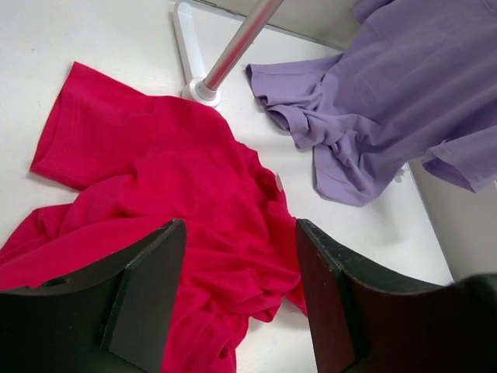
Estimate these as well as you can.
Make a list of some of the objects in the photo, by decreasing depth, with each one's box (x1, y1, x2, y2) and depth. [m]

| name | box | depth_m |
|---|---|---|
| purple cloth | [247, 0, 497, 206] | 0.594 |
| metal pole stand | [173, 0, 283, 107] | 0.466 |
| red cloth | [0, 63, 305, 373] | 0.377 |

